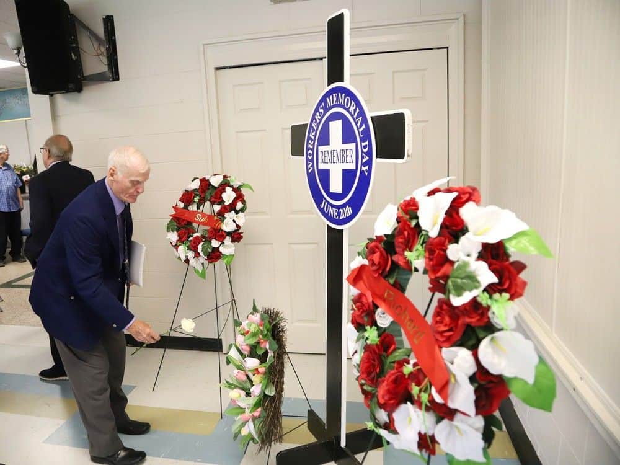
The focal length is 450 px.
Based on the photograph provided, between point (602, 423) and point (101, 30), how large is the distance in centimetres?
364

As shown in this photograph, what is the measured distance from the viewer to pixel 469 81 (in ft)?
8.96

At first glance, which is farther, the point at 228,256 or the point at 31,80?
the point at 31,80

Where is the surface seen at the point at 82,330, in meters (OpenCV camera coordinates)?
(-1.05, 0.45, 2.07)

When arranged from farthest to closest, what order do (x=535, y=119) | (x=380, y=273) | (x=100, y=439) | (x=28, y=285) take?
1. (x=28, y=285)
2. (x=100, y=439)
3. (x=535, y=119)
4. (x=380, y=273)

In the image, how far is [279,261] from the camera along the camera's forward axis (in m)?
3.25

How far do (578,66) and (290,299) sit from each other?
2.37 meters

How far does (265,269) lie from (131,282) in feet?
3.69

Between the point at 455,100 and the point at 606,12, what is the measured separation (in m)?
1.59

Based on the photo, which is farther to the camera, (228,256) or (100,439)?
(228,256)

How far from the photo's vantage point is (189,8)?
9.99ft

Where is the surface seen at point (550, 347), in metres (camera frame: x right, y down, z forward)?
(0.90, 0.43, 1.68)

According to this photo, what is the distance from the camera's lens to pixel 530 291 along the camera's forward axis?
6.59 feet

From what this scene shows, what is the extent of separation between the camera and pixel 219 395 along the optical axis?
2.81m

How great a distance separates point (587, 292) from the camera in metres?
1.37

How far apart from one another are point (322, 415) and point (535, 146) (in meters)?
1.76

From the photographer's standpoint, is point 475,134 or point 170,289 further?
point 170,289

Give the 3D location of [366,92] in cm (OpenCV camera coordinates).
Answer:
(36, -90, 290)

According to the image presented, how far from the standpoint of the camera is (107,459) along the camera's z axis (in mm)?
2184

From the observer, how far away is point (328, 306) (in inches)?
67.0

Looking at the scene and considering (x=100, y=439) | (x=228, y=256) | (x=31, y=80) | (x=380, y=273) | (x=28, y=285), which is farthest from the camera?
(x=28, y=285)

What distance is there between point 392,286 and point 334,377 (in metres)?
0.73

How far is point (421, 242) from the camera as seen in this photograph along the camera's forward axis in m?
1.05
